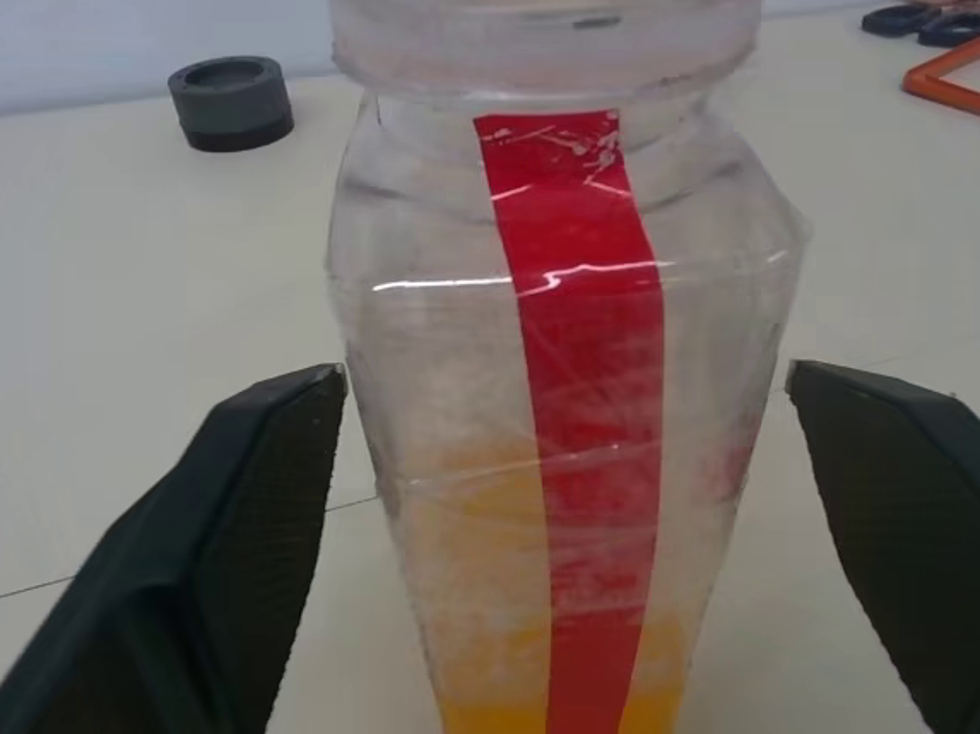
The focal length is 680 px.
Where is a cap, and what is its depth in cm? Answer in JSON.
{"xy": [231, 100], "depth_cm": 39.2}
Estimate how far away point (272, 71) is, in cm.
40.6
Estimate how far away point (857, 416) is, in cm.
8.4
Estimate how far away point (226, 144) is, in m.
0.40
